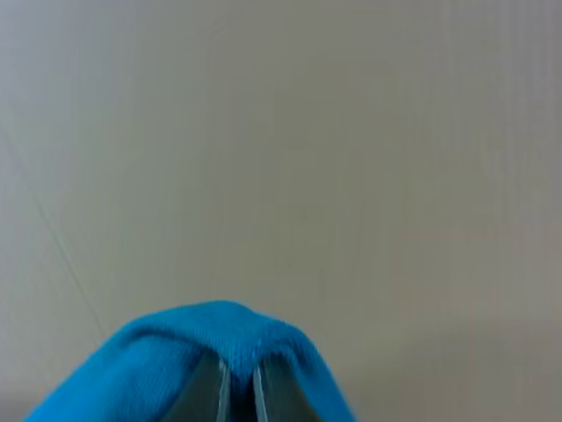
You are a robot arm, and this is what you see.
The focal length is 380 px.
1. How far into the scene is the spot at (347, 31), counting from the camera in mm? A rough figure will do. Spell it out.
Two hundred six millimetres
2. How far into the scene is the spot at (1, 33), counting from the camera in mm? A rough figure will do. Spell it out.
Two hundred twenty-eight millimetres
3. How far into the scene is the spot at (554, 79), counting from the camera in mm? A rough figure will do. Spell it out.
Two hundred six millimetres
4. How far into the scene is the spot at (230, 199), counting from the camera in mm? A rough figure will do. Spell it out.
Two hundred fifty-four millimetres
